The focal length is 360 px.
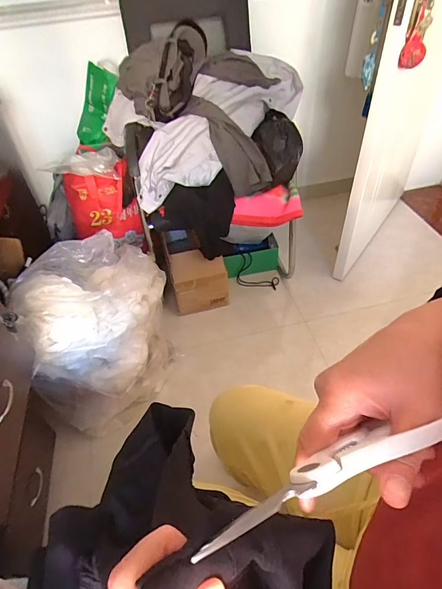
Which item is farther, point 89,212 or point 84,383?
point 89,212

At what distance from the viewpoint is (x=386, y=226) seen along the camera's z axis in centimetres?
173.1

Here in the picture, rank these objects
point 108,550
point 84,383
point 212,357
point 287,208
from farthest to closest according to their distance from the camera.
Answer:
point 212,357 > point 287,208 > point 84,383 > point 108,550

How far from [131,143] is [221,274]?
1.766 feet

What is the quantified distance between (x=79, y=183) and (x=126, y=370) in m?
0.63

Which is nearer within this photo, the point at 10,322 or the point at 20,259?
the point at 10,322

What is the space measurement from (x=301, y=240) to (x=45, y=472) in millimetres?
1388

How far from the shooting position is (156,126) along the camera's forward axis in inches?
44.05

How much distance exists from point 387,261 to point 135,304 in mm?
1199

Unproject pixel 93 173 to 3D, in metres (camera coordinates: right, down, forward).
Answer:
(-0.388, -0.370, 1.102)

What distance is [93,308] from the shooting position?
0.91 metres

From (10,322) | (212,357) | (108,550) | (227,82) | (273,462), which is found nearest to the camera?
(108,550)

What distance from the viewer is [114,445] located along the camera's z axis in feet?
3.64

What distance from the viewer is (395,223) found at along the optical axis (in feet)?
5.75

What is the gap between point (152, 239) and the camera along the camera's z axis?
3.965 feet

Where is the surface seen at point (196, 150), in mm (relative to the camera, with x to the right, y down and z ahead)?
(-72, -420, 1058)

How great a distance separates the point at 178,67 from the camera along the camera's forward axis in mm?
1052

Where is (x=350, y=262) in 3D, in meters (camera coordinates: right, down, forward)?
(0.570, -0.140, 1.588)

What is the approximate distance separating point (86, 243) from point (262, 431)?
2.145 ft

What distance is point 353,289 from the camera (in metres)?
1.53

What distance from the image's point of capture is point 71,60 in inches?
45.24

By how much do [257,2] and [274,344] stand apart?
1057 mm

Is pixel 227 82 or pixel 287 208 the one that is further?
pixel 287 208
